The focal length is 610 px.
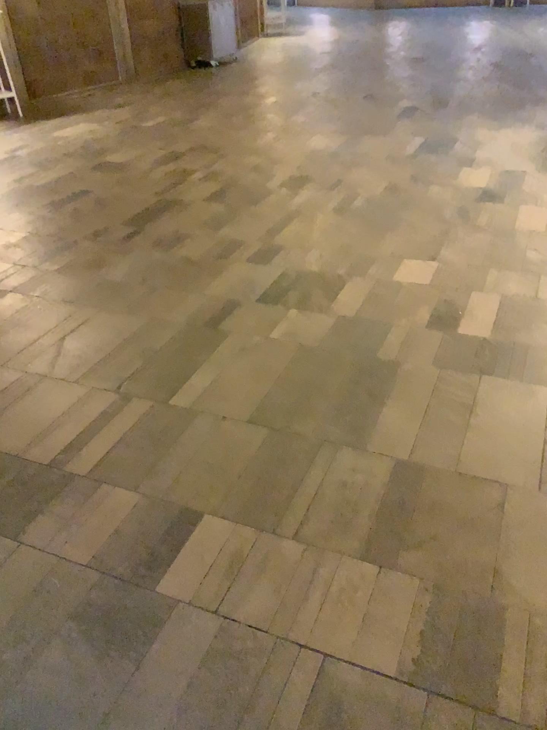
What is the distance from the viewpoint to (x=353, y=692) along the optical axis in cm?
141

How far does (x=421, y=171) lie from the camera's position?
15.4 feet

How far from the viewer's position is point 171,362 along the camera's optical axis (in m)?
2.69

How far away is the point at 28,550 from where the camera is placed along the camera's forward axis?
6.03 feet

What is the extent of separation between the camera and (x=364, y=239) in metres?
3.74

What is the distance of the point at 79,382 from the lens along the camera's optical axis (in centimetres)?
260

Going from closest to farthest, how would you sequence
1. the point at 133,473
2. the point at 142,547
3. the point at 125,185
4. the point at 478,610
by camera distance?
the point at 478,610, the point at 142,547, the point at 133,473, the point at 125,185

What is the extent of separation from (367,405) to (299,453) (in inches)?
14.7

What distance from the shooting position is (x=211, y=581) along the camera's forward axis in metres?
1.70

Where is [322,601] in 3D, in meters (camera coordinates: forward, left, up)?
(1.64, -0.13, -0.66)

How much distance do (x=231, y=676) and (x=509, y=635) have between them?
699 millimetres

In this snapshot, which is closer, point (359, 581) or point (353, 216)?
point (359, 581)

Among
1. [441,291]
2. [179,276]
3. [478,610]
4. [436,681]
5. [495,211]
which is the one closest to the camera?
[436,681]

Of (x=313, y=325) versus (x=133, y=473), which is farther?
(x=313, y=325)

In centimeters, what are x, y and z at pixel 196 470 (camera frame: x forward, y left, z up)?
(209, 26, -39)

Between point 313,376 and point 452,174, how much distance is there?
2.81 metres

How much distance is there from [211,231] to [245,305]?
1082mm

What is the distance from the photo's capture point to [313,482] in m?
2.03

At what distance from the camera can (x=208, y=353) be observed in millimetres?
2723

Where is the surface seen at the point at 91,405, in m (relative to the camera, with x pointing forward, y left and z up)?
(2.45, 0.73, -0.19)

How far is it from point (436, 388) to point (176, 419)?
1.03 meters

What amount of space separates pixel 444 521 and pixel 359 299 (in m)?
1.48
